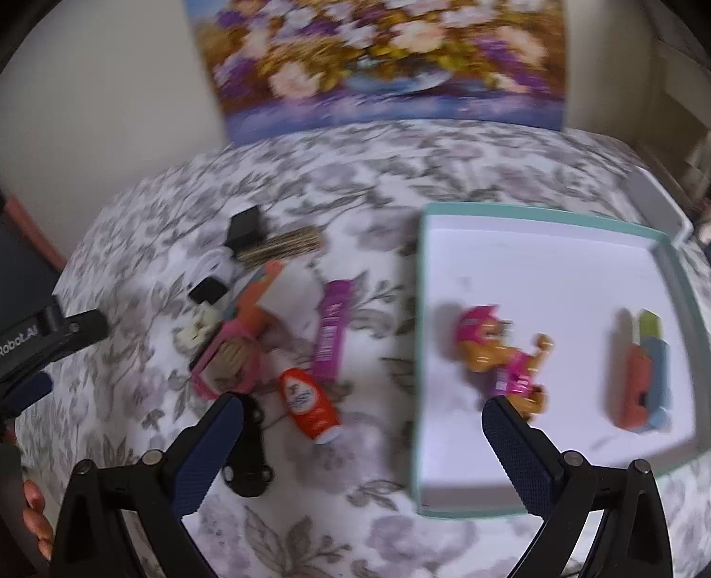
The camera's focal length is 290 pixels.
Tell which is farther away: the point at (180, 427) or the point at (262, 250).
the point at (262, 250)

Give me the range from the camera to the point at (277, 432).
approximately 17.5 centimeters

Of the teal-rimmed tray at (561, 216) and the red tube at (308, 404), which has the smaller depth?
the red tube

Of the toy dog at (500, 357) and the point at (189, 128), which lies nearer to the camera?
the toy dog at (500, 357)

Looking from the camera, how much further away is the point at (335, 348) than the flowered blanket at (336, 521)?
approximately 5.9 centimeters

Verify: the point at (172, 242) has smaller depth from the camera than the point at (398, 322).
no

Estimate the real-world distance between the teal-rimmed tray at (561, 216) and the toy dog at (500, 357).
approximately 15.5 centimeters

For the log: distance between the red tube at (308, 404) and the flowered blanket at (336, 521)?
approximately 8.0 centimeters

